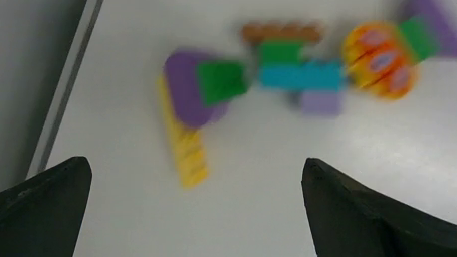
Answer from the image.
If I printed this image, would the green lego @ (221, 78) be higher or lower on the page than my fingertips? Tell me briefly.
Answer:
The green lego @ (221, 78) is higher in the image.
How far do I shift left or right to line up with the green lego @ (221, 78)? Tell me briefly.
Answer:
16 millimeters right or so.
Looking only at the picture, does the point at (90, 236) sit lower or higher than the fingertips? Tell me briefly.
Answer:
The point at (90, 236) is lower in the picture.
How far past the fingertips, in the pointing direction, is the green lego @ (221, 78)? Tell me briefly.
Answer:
Close to 149 millimeters.
